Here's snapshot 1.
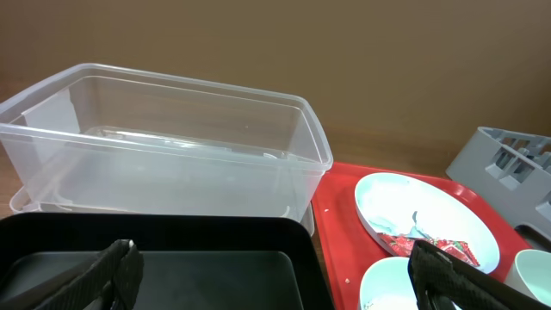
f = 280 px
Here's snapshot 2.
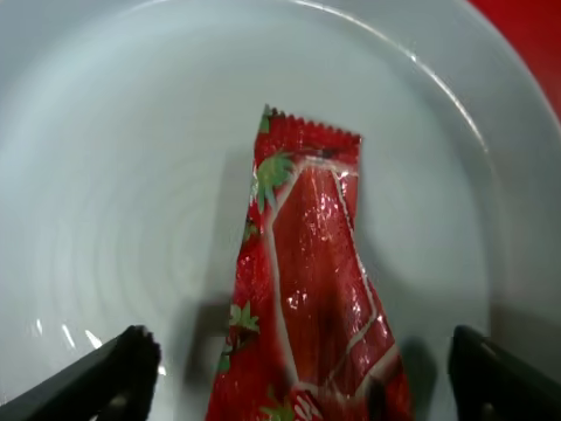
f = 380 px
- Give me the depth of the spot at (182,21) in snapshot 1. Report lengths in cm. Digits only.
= 50
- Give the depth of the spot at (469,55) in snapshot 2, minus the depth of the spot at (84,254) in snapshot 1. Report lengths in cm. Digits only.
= -15
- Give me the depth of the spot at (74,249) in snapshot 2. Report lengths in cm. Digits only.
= 12
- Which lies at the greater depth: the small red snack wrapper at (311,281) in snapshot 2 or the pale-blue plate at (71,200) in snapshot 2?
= pale-blue plate
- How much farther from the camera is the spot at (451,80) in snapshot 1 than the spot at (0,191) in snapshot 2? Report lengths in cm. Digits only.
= 48
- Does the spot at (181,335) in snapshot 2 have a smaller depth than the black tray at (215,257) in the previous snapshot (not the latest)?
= Yes
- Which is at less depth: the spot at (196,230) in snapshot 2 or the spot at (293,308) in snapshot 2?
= spot at (293,308) in snapshot 2
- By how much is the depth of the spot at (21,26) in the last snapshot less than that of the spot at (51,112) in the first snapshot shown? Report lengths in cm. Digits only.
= 19
